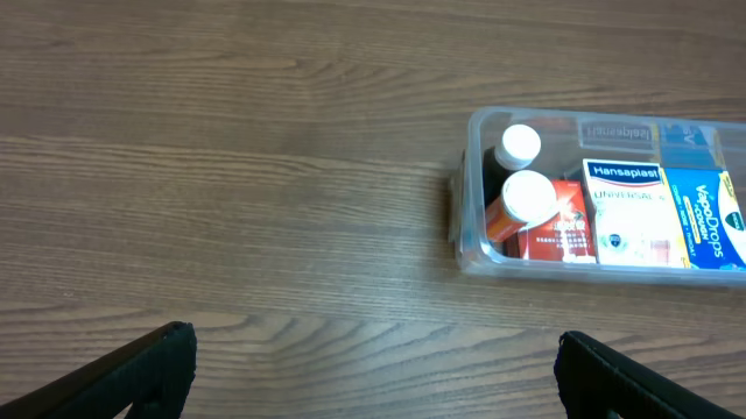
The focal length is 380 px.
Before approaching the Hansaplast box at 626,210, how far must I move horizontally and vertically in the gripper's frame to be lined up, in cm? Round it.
right: 23 cm / down: 8 cm
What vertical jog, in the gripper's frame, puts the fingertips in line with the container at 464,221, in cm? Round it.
down: 7 cm
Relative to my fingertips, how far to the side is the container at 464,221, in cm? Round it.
right: 7 cm
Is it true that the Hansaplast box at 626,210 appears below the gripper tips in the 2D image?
no
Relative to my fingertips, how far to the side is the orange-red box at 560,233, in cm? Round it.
right: 17 cm
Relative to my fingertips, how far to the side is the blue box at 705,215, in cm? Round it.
right: 32 cm
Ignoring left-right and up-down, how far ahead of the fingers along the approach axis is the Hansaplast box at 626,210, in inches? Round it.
9 in
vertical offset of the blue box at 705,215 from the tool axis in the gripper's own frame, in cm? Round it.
down: 9 cm
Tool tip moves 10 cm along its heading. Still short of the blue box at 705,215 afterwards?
yes
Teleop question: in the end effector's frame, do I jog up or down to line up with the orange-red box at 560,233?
down
